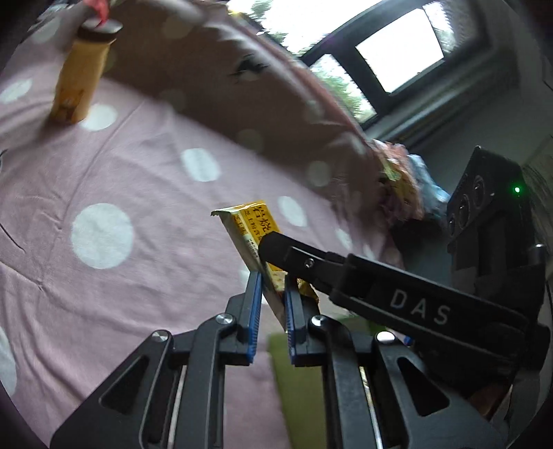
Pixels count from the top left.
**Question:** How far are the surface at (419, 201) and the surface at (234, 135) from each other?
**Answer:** About 69.4 cm

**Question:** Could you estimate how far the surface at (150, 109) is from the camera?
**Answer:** About 26.8 cm

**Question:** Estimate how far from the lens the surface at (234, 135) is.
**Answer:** About 42.2 cm

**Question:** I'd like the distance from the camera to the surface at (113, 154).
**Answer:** About 19.1 cm

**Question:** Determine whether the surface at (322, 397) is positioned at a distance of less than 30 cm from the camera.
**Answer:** Yes

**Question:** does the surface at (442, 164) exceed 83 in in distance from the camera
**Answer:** No

